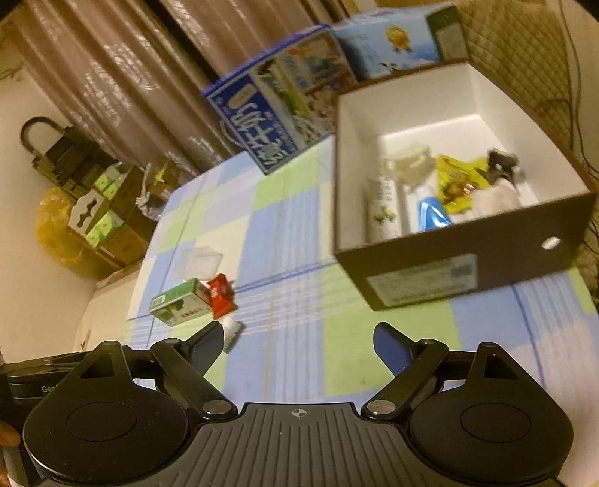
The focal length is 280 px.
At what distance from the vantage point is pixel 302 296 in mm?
369

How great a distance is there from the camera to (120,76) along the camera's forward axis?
1.17 metres

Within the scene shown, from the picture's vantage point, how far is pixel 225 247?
51.6 centimetres

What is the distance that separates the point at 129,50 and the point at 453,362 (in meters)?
1.86

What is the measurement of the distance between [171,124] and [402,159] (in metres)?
1.66

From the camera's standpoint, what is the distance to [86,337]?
125.9 cm

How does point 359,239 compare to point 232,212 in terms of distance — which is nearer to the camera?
point 359,239

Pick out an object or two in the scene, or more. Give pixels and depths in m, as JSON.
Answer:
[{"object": "yellow snack packet", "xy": [454, 180], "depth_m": 0.328}, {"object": "white patterned tube", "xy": [382, 206], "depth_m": 0.347}, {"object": "blue sachet", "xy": [430, 215], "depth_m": 0.310}]

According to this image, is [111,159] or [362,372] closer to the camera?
[362,372]

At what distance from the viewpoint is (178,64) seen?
1.14 m

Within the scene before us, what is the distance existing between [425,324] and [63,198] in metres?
1.86

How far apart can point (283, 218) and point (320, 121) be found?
0.24 metres

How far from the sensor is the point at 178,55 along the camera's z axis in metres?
1.09

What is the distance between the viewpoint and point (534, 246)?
0.594ft

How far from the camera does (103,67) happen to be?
1.08 m

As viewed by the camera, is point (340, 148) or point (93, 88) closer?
point (340, 148)

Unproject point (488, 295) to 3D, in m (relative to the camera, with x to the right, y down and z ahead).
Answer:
(0.198, 0.037, 0.243)

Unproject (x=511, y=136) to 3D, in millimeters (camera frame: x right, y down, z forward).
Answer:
(298, -173, 281)
